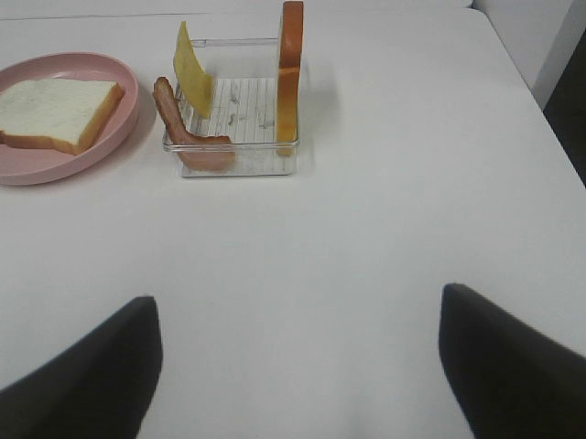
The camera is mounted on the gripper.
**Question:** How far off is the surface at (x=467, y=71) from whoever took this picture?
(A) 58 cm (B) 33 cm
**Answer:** A

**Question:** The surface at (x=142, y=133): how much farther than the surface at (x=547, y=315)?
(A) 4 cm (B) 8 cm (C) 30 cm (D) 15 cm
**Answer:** D

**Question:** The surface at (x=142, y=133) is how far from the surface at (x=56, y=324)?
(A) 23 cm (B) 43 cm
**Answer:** A

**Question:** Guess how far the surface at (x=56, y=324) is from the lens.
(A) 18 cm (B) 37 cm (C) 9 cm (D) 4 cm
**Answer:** B

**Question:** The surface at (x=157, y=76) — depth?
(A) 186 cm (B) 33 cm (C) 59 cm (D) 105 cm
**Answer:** C

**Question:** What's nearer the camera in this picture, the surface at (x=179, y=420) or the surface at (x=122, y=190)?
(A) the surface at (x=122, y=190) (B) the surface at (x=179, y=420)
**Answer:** B

